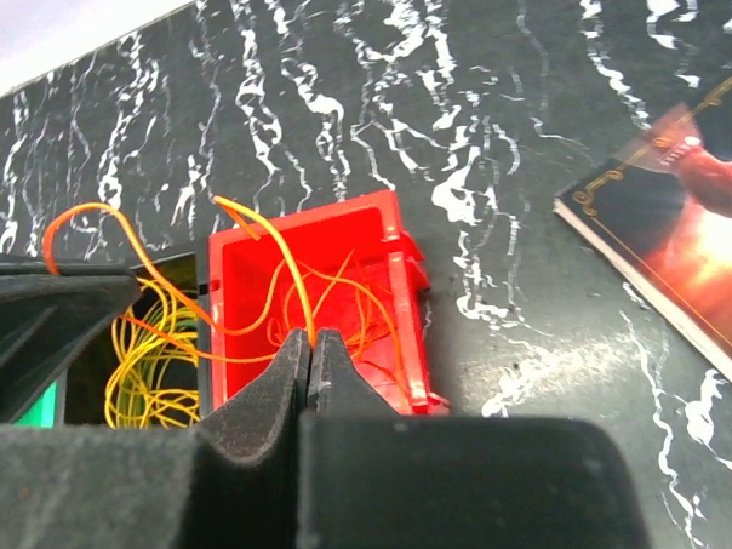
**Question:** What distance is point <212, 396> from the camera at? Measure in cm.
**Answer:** 29.5 centimeters

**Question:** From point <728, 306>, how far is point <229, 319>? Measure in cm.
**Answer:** 27.5 centimeters

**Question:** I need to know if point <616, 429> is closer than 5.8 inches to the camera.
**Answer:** no

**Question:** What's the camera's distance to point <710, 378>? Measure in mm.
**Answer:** 292 millimeters

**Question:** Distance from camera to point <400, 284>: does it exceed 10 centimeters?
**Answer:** yes

